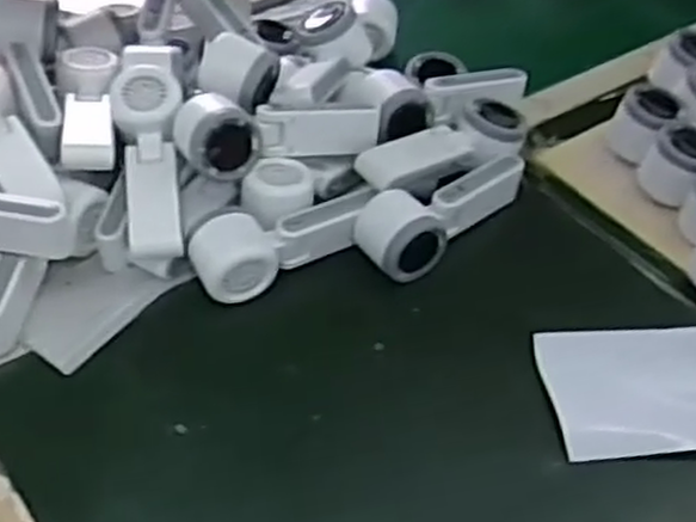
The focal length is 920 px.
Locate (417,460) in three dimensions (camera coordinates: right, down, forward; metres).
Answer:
(0.045, 0.130, 0.599)

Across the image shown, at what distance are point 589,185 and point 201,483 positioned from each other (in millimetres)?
482

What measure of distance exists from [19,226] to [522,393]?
385 mm

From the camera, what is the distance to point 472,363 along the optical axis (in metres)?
0.669

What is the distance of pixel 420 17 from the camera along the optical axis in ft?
3.733

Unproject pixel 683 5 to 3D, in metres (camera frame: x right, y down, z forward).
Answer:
(0.410, -0.313, 1.134)

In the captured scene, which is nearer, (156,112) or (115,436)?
(115,436)

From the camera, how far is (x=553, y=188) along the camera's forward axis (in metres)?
0.817

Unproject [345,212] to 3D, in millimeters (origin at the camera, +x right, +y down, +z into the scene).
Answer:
(-2, -37, 702)

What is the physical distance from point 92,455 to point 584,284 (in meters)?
0.416

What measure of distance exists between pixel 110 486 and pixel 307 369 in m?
0.156

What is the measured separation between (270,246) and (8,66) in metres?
0.280

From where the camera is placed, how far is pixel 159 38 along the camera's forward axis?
2.726 ft

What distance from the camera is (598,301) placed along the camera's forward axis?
2.514 ft

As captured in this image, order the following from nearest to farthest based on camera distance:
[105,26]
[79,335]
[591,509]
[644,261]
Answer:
[591,509] → [79,335] → [644,261] → [105,26]

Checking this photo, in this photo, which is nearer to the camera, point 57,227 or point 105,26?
point 57,227

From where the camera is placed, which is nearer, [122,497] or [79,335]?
[122,497]

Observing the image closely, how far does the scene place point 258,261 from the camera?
2.241 ft

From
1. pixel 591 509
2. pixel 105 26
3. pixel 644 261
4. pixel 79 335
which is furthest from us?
pixel 105 26

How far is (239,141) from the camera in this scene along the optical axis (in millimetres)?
706

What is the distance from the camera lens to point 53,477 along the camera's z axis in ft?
1.926

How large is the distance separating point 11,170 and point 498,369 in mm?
398

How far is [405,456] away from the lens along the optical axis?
23.74 inches
